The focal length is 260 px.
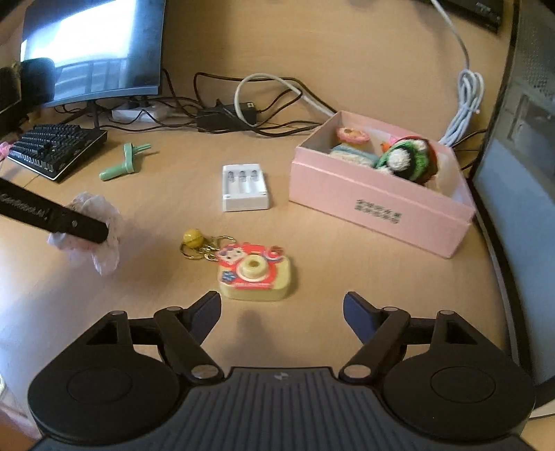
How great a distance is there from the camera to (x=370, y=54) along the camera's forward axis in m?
0.334

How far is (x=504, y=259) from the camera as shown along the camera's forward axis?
0.224m

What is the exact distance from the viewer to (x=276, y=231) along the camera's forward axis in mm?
272

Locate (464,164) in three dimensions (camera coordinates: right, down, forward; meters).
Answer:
(0.308, -0.147, 0.386)

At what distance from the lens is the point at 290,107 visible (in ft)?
1.464

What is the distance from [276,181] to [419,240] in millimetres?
192

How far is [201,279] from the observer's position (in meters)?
0.220

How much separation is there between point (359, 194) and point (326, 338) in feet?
0.490

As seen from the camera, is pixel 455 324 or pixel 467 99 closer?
pixel 455 324

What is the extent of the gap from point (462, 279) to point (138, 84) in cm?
56.8

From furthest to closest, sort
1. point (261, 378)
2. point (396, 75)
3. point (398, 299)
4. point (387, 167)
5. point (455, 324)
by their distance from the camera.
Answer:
point (396, 75)
point (387, 167)
point (398, 299)
point (455, 324)
point (261, 378)

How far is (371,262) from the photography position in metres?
0.255

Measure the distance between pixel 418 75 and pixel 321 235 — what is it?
0.325 m

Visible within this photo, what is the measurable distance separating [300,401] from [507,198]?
1.062ft

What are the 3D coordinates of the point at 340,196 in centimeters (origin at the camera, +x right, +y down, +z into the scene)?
(5.1, -5.4, 27.7)

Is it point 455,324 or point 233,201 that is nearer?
point 455,324

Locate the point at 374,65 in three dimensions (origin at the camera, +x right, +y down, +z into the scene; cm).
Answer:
(13.3, -29.9, 34.5)

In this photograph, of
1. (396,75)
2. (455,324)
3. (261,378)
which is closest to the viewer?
(261,378)

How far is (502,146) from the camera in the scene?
25.1cm

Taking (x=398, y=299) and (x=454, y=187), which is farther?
(x=454, y=187)

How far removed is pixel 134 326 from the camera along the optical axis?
7.9 cm

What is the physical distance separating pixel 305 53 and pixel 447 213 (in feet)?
1.156

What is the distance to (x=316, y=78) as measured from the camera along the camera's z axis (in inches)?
15.43
